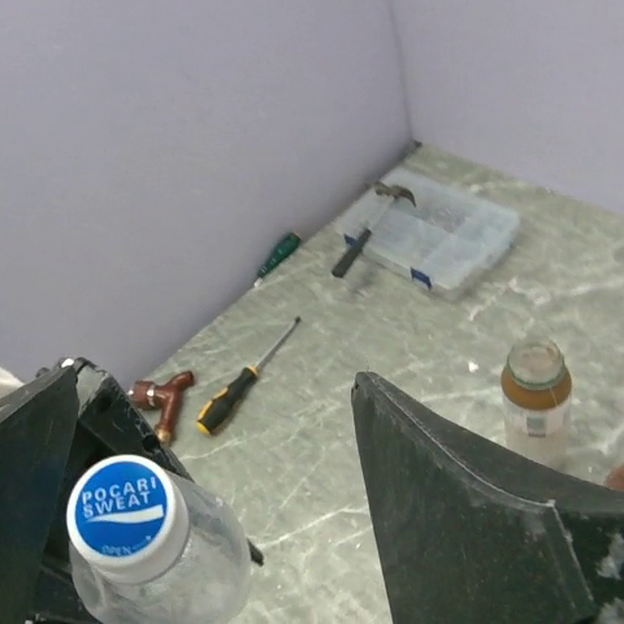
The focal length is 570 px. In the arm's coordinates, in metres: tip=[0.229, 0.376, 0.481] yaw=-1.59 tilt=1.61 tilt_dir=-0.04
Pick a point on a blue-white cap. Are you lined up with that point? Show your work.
Blue-white cap: at (125, 507)
Going straight down, the gripper lands: below the picture
Gap right in the picture ≈ -0.030 m
Gap up in the picture ≈ -0.026 m, after correcting for the viewing angle (in raw pixels, the point is above the landing spot)
Picture right, in the arm's axes = (cos(yaw), sin(yaw)) = (cos(-1.59), sin(-1.59)) = (-0.019, -1.000)
Picture up, in the arm's axes = (-sin(yaw), cos(yaw)) = (1.000, -0.019)
Move = gap right × picture right + gap up × picture up = -0.030 × (-0.019, -1.000) + (-0.026) × (1.000, -0.019) = (-0.025, 0.030) m
New position = tip + move = (0.229, 0.376) + (-0.025, 0.030) = (0.204, 0.406) m
Length of the move = √((-0.025)² + 0.030²) = 0.039 m
Lined up (within 0.02 m)? 0.039 ≥ 0.02, so no
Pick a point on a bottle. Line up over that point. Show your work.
Bottle: at (160, 551)
Going straight down, the gripper lands: below the picture
Gap right in the picture ≈ -0.022 m
Gap up in the picture ≈ -0.035 m, after correcting for the viewing angle (in raw pixels, the point is above the landing spot)
Picture right, in the arm's axes = (cos(yaw), sin(yaw)) = (cos(-1.59), sin(-1.59)) = (-0.019, -1.000)
Picture up, in the arm's axes = (-sin(yaw), cos(yaw)) = (1.000, -0.019)
Move = gap right × picture right + gap up × picture up = -0.022 × (-0.019, -1.000) + (-0.035) × (1.000, -0.019) = (-0.035, 0.023) m
New position = tip + move = (0.229, 0.376) + (-0.035, 0.023) = (0.194, 0.399) m
Length of the move = √((-0.035)² + 0.023²) = 0.042 m
Already lined up (within 0.02 m)? 0.042 ≥ 0.02, so no
